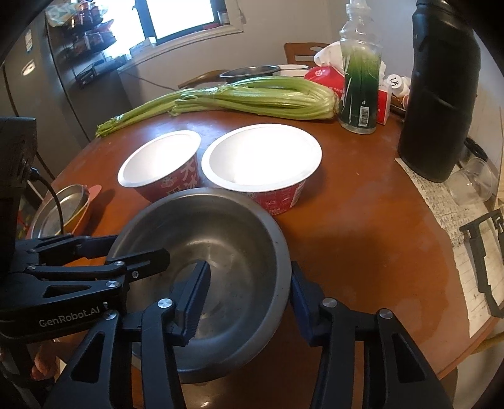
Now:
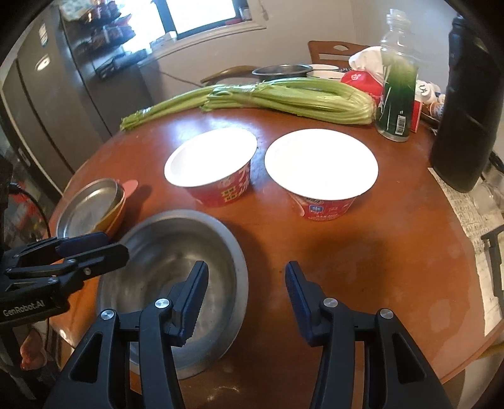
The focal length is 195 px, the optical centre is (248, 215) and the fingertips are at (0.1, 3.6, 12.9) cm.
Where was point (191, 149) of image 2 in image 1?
[146, 152]
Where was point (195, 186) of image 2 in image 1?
[140, 186]
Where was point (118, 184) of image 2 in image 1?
[85, 189]
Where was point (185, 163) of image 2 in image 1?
[139, 165]
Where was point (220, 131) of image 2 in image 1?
[175, 133]
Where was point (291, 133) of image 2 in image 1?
[237, 130]
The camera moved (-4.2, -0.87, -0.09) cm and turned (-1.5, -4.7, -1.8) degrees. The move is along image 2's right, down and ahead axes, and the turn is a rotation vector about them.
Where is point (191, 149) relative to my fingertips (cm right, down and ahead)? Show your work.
Same point in image 1: (146, 152)
Lens distortion: too large to triangulate
Estimated depth ≈ 23.3 cm
Right of the camera ≈ -7.4 cm
Down from the camera ≈ -8.5 cm
Offset = (right, down, depth) − fingertips = (-7.4, -8.5, 23.3) − (0.1, 3.6, 12.9) = (-7.5, -12.1, 10.4) cm
Would closing now pinch that exact spot? no
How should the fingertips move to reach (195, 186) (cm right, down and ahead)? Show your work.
Same point in image 1: (140, 186)
Lens distortion: too large to triangulate
Estimated depth ≈ 17.7 cm
Right of the camera ≈ -5.1 cm
Down from the camera ≈ -2.7 cm
Offset = (right, down, depth) − fingertips = (-5.1, -2.7, 17.7) − (0.1, 3.6, 12.9) = (-5.2, -6.3, 4.8) cm
Would closing now pinch that exact spot? no
